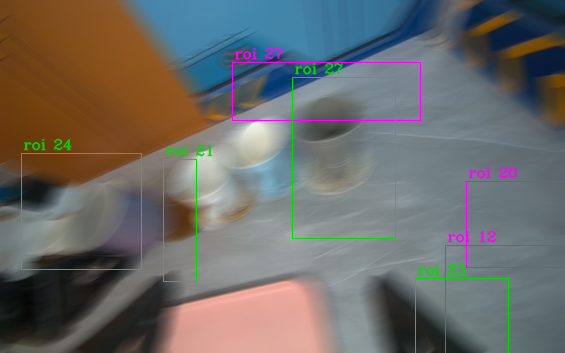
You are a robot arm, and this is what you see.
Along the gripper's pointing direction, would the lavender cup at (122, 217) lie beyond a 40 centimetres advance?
no
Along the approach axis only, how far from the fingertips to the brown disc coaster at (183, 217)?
The brown disc coaster at (183, 217) lies ahead of the gripper tips, along the gripper axis, by 26.9 centimetres.
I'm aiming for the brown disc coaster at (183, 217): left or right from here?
To line up with the brown disc coaster at (183, 217), the gripper must shift left.
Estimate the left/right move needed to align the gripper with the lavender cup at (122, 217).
To be in line with the lavender cup at (122, 217), the fingertips should slide 20.2 centimetres to the left.
